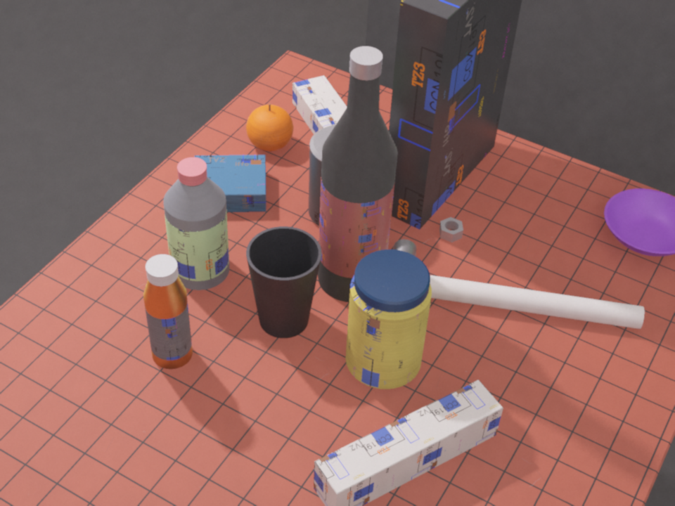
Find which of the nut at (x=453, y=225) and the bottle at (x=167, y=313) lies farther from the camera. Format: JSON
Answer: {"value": "nut"}
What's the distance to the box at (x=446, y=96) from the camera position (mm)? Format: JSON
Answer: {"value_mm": 1100}
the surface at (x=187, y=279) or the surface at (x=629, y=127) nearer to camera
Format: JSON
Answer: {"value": "surface at (x=187, y=279)"}
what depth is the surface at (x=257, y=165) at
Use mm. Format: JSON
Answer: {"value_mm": 1243}
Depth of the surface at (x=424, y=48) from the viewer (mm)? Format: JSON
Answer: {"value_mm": 1047}
